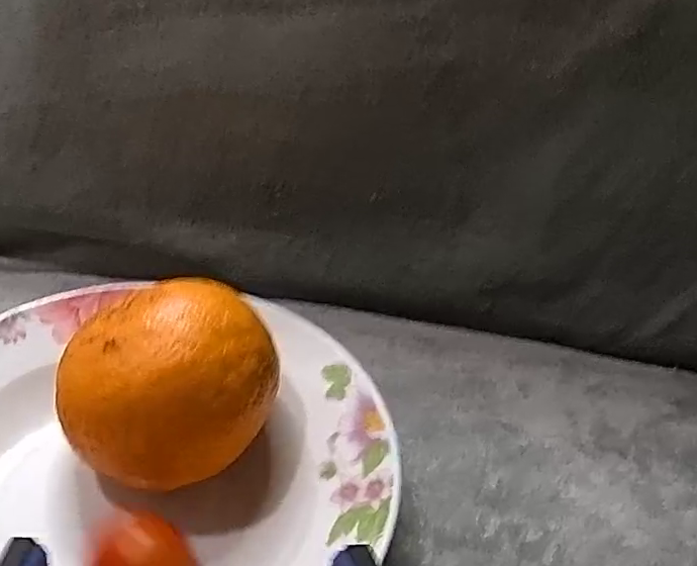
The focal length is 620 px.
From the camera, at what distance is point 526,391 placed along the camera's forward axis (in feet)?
0.825

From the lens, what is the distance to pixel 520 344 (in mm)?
278

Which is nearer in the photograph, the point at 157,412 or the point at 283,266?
the point at 157,412

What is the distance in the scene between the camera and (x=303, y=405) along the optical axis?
20.8 centimetres

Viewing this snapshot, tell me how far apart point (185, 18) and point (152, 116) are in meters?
0.048

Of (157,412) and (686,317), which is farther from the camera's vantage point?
(686,317)

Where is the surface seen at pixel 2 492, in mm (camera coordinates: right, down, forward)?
(-117, 70, 180)

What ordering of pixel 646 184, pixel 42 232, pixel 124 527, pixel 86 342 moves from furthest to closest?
pixel 42 232
pixel 646 184
pixel 86 342
pixel 124 527

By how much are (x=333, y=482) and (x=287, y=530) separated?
0.020m

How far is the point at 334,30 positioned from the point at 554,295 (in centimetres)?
14.7

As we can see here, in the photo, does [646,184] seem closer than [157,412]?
No

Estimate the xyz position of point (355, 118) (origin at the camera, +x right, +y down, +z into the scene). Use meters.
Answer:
(0.005, -0.068, 0.253)

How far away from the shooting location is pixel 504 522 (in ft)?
0.643

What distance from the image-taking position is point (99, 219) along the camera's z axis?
0.951ft

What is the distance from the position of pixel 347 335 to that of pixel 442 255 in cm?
5.6

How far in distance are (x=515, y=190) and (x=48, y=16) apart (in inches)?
8.30

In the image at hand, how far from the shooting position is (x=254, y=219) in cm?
28.5

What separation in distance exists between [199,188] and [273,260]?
0.048 meters

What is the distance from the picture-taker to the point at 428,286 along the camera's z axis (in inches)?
11.31

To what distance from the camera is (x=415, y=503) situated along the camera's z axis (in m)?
0.201

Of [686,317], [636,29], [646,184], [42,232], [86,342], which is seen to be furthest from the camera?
[42,232]

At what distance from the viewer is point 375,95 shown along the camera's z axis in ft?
0.808

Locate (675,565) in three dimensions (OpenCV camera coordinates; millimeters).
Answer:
(123, 89, 183)
